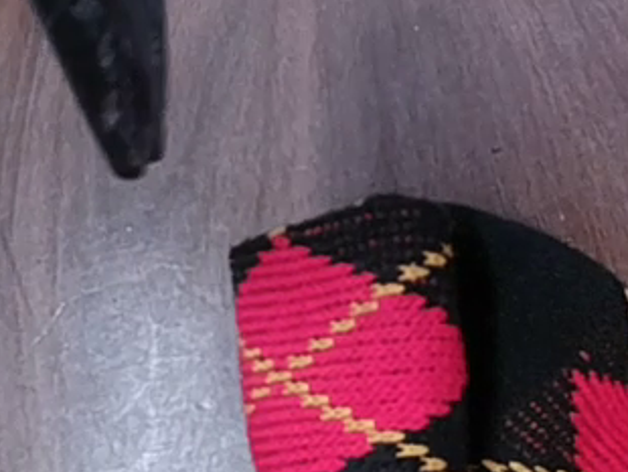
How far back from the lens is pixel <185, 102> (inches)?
~6.2 in
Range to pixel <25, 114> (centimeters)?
~16.5 cm
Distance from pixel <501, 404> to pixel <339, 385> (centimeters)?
~3.1 cm
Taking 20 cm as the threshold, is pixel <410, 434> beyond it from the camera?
no
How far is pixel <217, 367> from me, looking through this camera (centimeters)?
~12.4 cm
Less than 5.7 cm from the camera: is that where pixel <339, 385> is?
no
